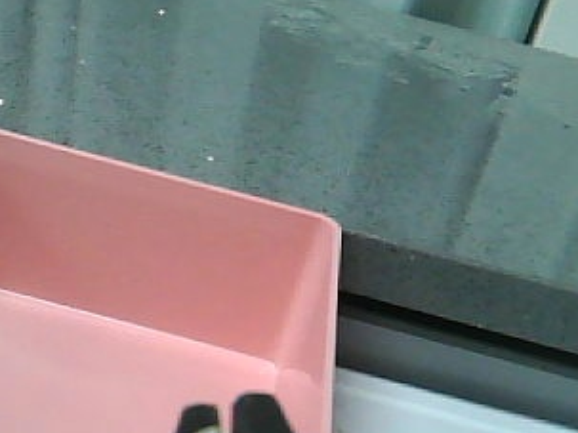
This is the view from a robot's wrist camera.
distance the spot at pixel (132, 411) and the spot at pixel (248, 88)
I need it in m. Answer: I get 0.324 m.
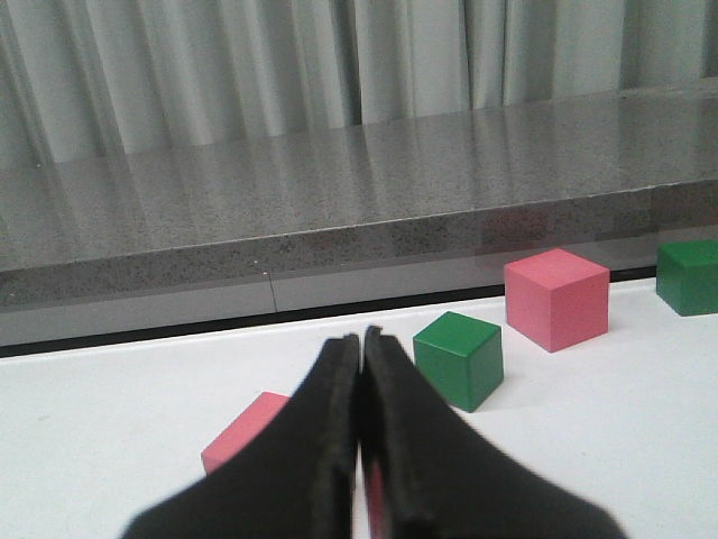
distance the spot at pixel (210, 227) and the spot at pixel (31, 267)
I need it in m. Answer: I get 0.168 m.
